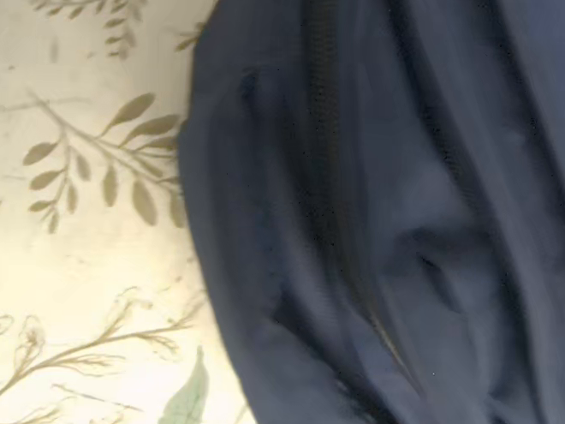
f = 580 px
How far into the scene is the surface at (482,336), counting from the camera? Looks like 14.7 centimetres.
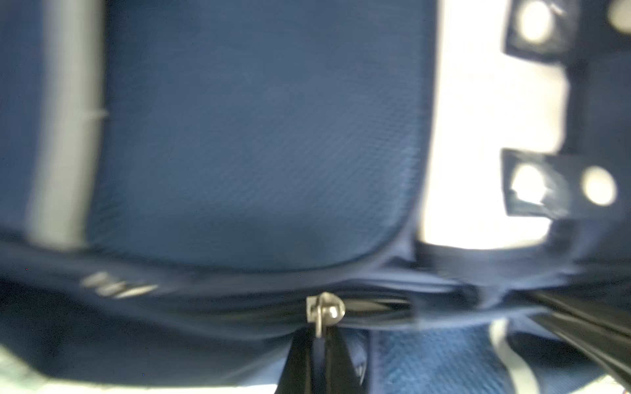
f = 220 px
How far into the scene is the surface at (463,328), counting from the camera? Looks like 10.5 centimetres.
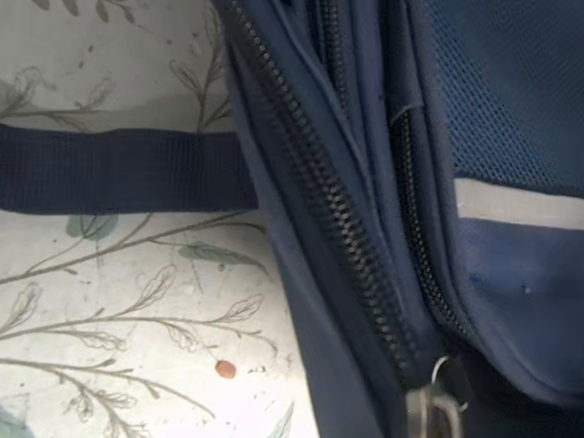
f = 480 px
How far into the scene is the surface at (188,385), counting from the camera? Looks like 19.3 centimetres.
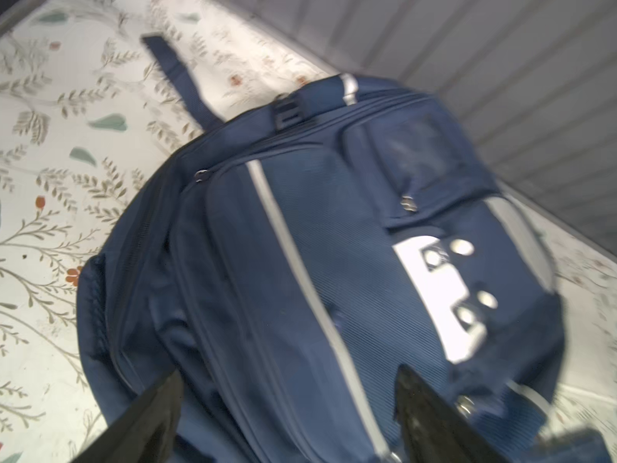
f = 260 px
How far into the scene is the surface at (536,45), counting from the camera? Looks like 33.1 centimetres.
